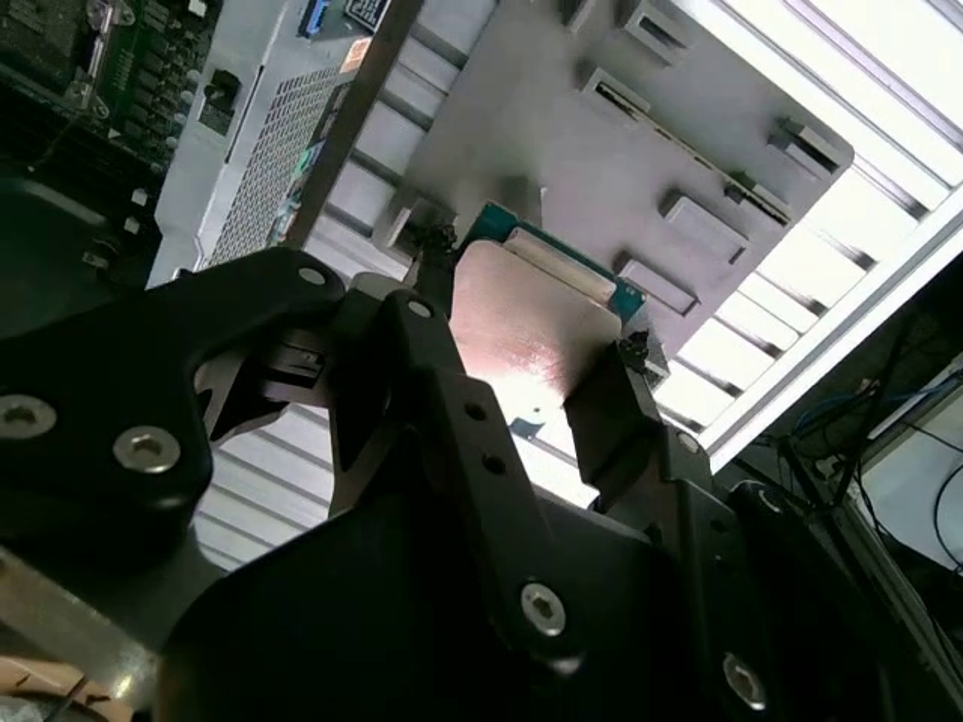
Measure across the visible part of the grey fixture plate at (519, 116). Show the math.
Physical span ≈ 21.5 cm
Edges: (469, 60), (775, 243)
Apparent span = sqrt((775 - 469)^2 + (243 - 60)^2) = 357 px
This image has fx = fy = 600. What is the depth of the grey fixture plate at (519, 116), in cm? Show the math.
Distance = focal length * physical span / apparent span = 600 * 21.5 / 357 = 36.1 cm
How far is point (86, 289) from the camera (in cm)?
32.0
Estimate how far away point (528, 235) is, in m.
0.134
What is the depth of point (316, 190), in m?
0.360
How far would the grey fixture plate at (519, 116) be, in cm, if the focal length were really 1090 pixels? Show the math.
Distance = focal length * physical span / apparent span = 1090 * 21.5 / 357 = 65.6 cm
